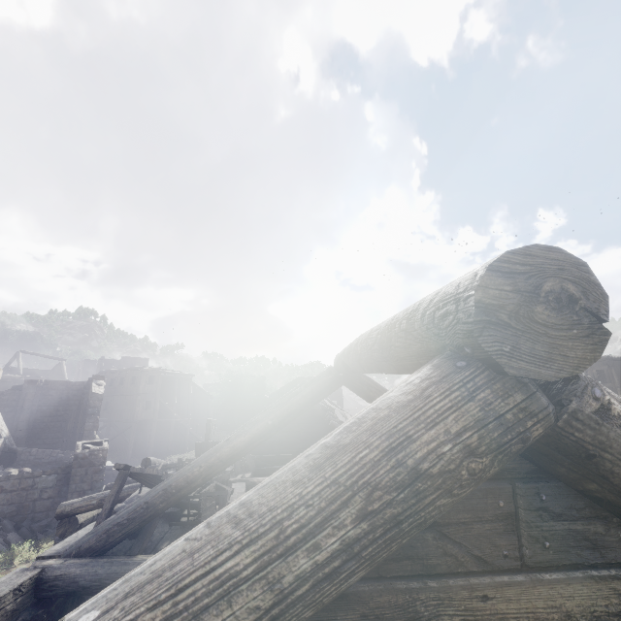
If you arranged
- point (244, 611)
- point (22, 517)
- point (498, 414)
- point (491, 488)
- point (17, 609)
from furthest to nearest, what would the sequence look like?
point (22, 517), point (17, 609), point (491, 488), point (498, 414), point (244, 611)

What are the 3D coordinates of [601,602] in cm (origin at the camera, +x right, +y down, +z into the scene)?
(104, 105, 112)

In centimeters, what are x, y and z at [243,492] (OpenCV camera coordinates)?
(-177, 478, 816)

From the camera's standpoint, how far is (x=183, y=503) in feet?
22.7

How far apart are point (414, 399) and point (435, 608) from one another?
72 centimetres

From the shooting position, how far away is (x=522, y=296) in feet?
3.28

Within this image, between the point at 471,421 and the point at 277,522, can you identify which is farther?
the point at 471,421

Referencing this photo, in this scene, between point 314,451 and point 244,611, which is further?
point 314,451

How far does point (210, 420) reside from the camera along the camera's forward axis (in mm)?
18203

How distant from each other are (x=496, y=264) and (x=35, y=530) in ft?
64.5

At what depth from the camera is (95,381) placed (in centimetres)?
2300

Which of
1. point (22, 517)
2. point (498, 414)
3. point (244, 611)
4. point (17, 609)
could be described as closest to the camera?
point (244, 611)

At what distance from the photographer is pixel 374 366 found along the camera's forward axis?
270 cm

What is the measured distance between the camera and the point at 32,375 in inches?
1725

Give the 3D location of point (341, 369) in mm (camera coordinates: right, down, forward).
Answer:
(513, 984, 5207)

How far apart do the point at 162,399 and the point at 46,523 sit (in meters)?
23.7

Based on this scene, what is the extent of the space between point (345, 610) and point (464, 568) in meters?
0.44

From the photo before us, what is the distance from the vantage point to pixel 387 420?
1031mm

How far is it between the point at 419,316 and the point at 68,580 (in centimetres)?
621

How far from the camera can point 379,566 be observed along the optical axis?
1068 millimetres

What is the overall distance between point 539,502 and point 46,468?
24367 mm

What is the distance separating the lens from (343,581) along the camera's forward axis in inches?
35.4
